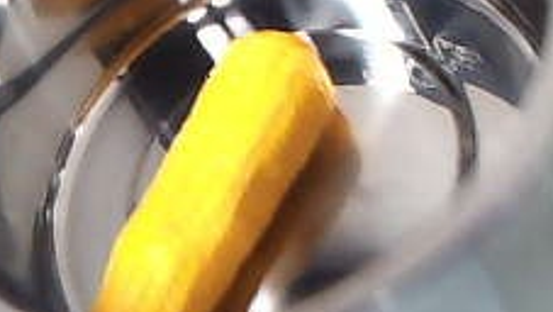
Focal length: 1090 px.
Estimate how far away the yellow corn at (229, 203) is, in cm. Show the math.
Real size ≈ 4.3 cm
Edges: (163, 160), (270, 229)
Size in the image = √((270 - 163)² + (229 - 160)²) = 127 px
Depth = focal length × real size / size in the image = 1090 × 4.3 / 127 = 36.9 cm
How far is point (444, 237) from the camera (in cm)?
26.3
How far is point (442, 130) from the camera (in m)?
0.41
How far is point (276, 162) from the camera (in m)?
0.36
